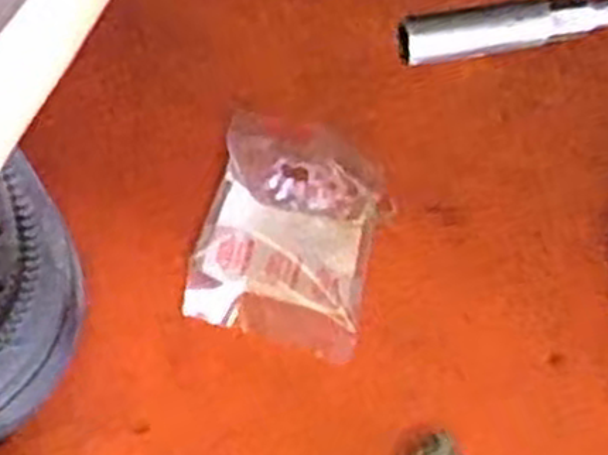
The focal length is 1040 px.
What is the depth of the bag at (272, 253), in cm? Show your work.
Opposite edges: (323, 130), (262, 337)
Physical size ~ 9.9 cm
Size in pixels = sqrt((323 - 262)**2 + (337 - 130)**2) = 216 px
Distance = focal length * physical size / size in pixels = 1040 * 9.9 / 216 = 47.7 cm
